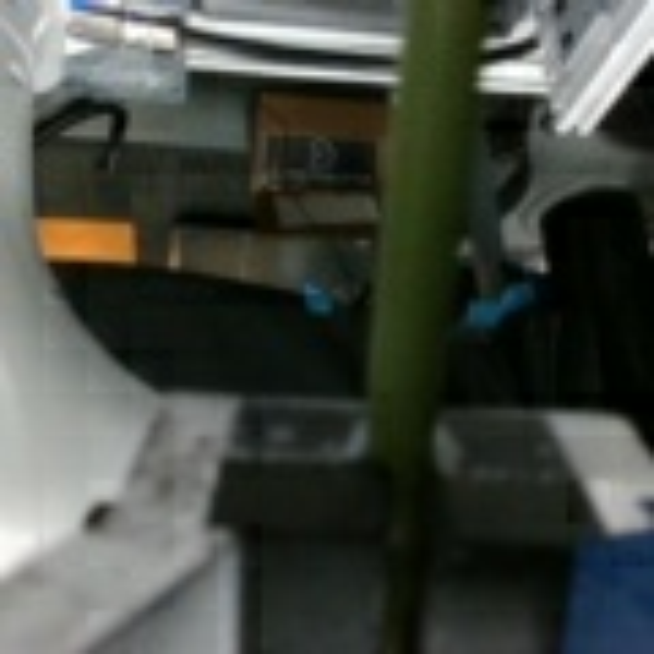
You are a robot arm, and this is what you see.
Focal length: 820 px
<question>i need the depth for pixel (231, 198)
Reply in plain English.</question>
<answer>Pixel (231, 198) sits about 220cm away.</answer>
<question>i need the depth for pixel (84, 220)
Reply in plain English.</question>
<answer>Pixel (84, 220) sits about 220cm away.</answer>
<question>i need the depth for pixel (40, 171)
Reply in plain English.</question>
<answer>Pixel (40, 171) sits about 207cm away.</answer>
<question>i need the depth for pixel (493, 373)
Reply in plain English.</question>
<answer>Pixel (493, 373) sits about 117cm away.</answer>
